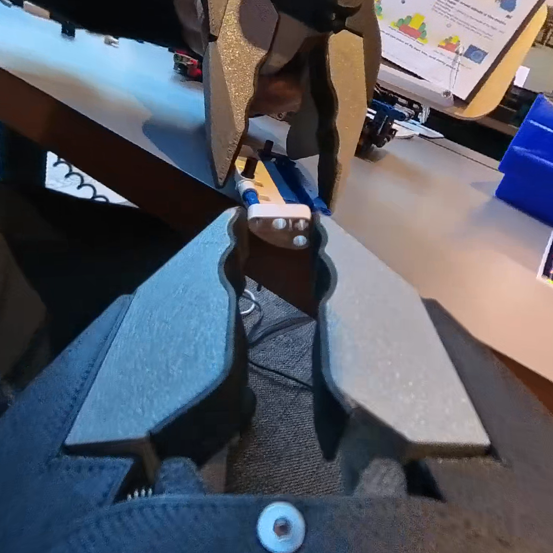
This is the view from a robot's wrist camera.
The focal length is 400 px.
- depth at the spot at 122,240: 0.279 m
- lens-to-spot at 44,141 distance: 0.228 m
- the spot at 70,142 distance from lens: 0.219 m
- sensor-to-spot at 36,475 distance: 0.061 m
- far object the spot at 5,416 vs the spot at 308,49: The spot at 308,49
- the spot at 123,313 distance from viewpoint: 0.090 m
